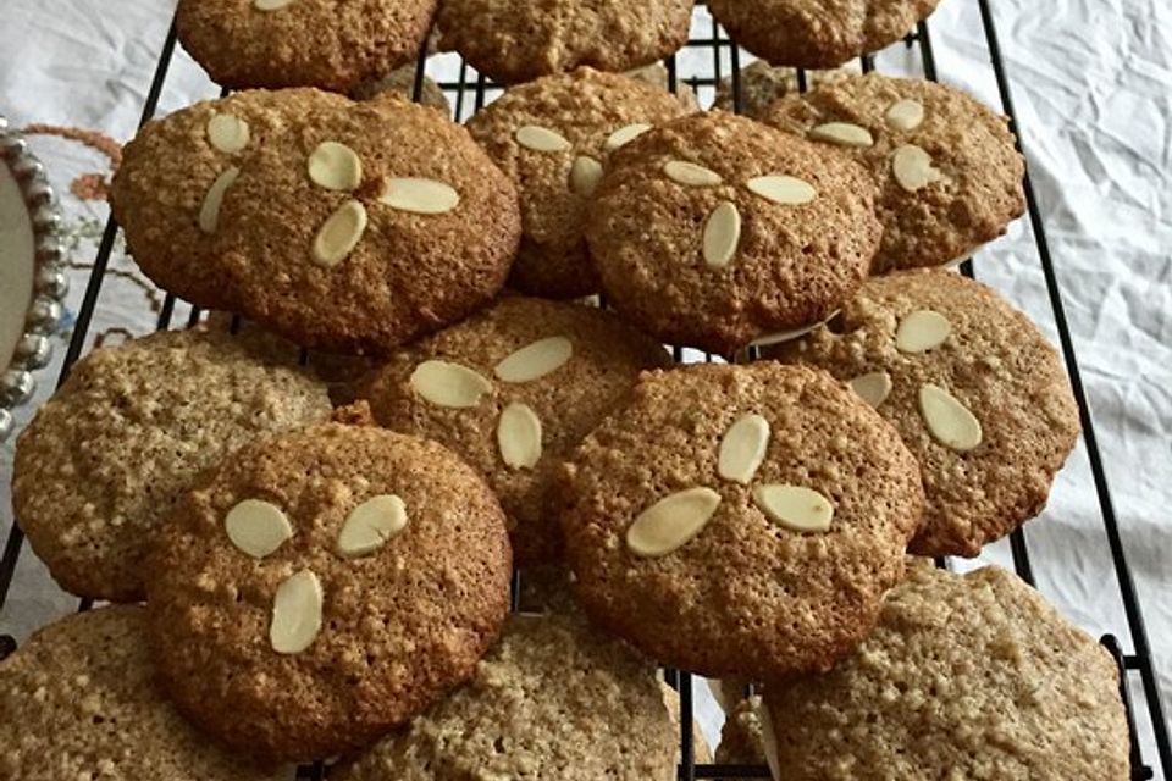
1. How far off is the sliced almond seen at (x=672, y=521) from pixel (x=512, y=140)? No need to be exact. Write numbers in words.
One hundred eighteen millimetres.
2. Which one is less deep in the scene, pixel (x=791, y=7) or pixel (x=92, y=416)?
Pixel (x=92, y=416).
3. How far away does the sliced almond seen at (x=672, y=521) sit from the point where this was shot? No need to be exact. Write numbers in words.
Four hundred eighteen millimetres.
